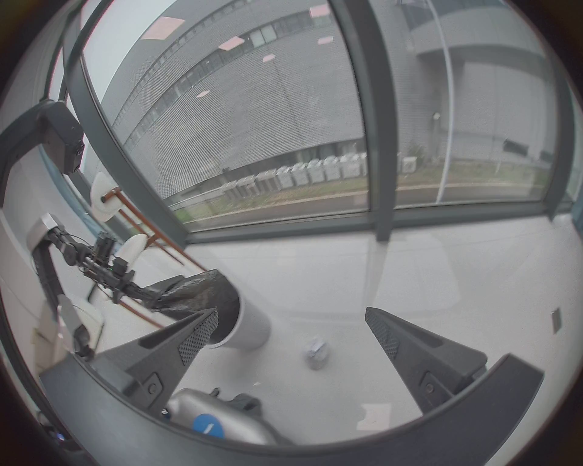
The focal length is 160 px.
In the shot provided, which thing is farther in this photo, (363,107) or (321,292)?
(321,292)

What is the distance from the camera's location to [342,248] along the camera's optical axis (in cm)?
71.5

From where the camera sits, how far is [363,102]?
1.255 feet

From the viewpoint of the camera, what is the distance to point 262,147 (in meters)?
0.613

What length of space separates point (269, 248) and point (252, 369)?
1.957ft

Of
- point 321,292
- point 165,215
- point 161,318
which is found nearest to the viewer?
point 321,292

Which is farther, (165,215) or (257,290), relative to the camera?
(165,215)

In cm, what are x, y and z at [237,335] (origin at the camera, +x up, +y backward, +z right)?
(-28.3, -38.2, -15.1)

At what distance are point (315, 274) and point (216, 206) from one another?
2.350 feet

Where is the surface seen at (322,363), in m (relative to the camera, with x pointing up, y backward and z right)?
(-0.425, -0.421, 0.100)

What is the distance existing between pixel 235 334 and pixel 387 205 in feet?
2.133

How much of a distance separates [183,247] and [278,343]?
3.618 feet

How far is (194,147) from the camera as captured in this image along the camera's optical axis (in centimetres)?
64.6

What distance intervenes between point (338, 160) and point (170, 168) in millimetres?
926

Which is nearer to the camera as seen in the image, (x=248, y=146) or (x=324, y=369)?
(x=324, y=369)

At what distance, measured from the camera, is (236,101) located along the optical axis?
482 mm

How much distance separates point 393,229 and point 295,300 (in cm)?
56.0

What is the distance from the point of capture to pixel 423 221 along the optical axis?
608mm

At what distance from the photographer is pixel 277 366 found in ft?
1.487

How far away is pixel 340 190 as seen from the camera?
0.691 m

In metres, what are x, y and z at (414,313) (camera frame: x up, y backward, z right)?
(-0.273, -0.420, 0.422)

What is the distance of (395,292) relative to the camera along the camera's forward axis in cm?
49.9

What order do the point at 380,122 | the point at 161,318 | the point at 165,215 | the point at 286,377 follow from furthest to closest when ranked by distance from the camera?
the point at 165,215 > the point at 161,318 > the point at 286,377 > the point at 380,122
